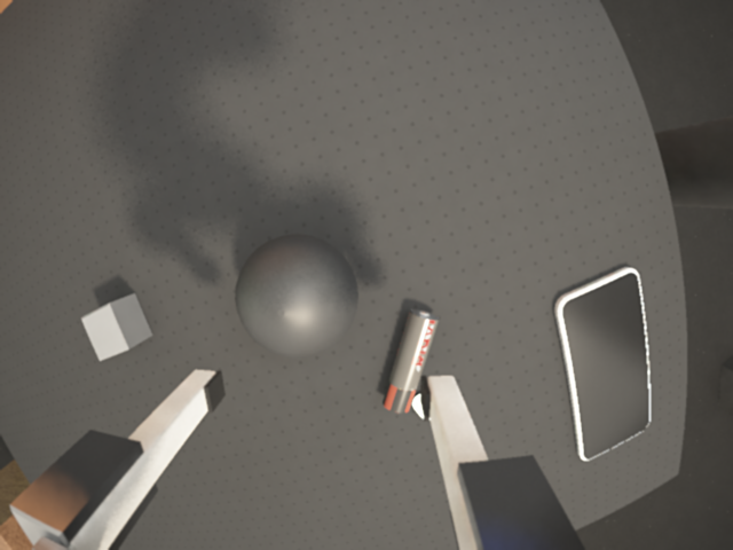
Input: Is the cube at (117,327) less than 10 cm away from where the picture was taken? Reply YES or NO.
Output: NO.
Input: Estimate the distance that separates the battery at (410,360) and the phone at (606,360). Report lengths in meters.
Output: Estimated: 0.146 m.
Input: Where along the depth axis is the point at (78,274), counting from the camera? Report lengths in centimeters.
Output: About 24.0 cm from the camera.
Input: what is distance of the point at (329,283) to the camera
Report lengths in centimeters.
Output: 17.5 cm, roughly.
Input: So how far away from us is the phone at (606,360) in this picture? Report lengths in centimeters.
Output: 22.7 cm from the camera.
